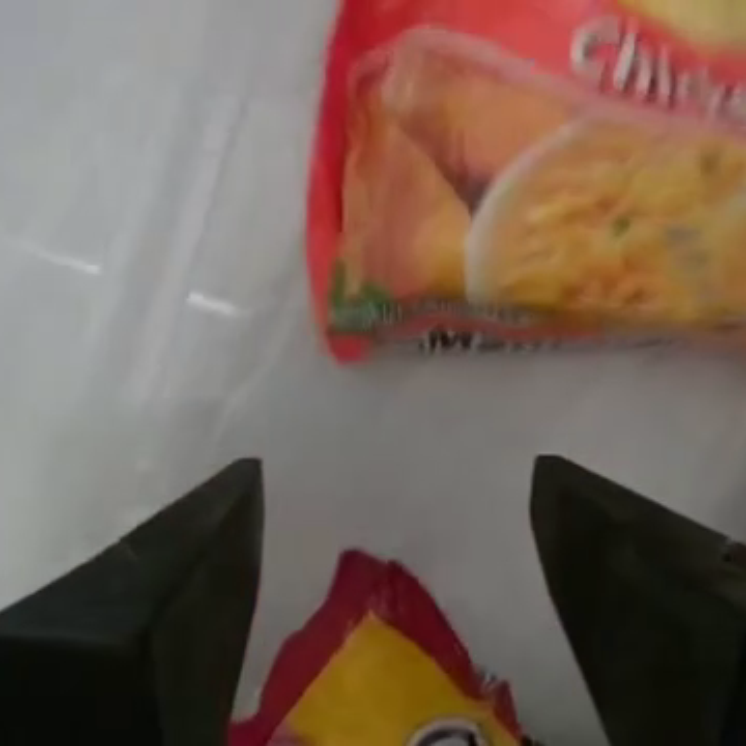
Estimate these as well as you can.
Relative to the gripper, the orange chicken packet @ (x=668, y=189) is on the right.
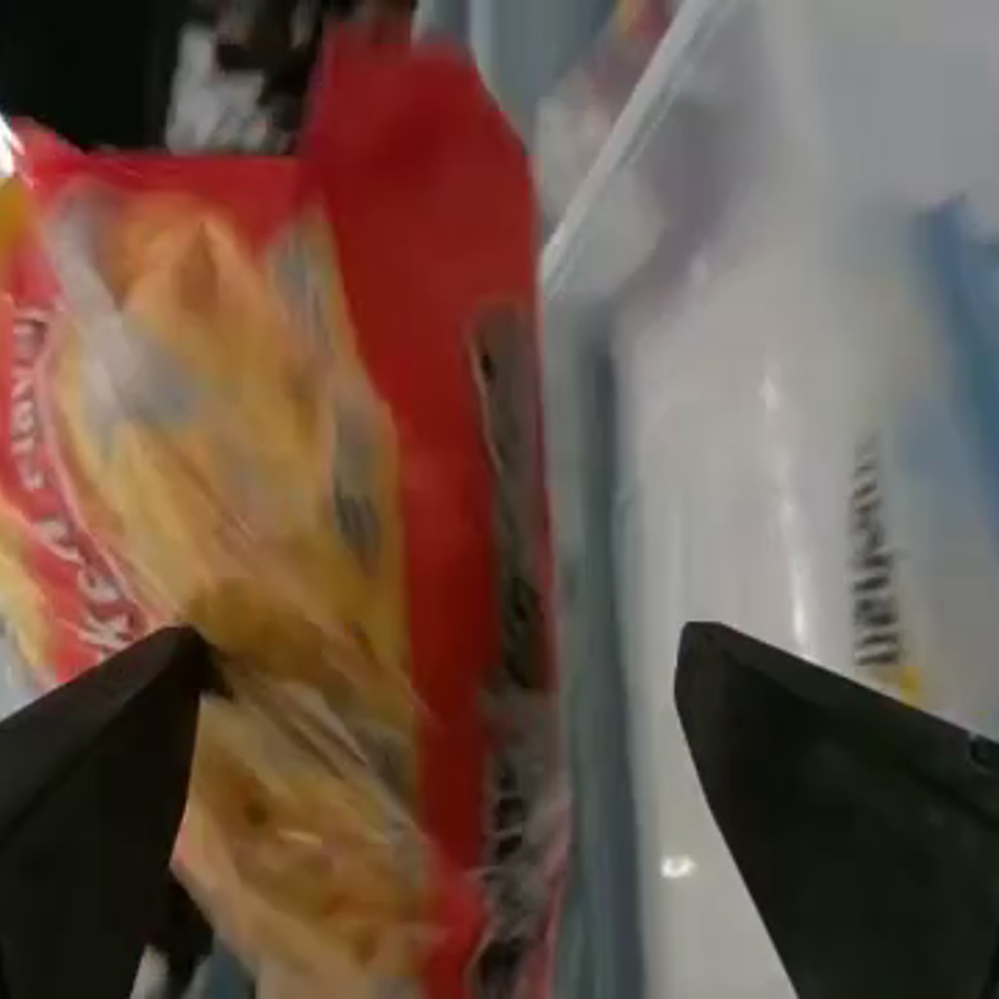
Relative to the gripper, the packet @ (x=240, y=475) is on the left.
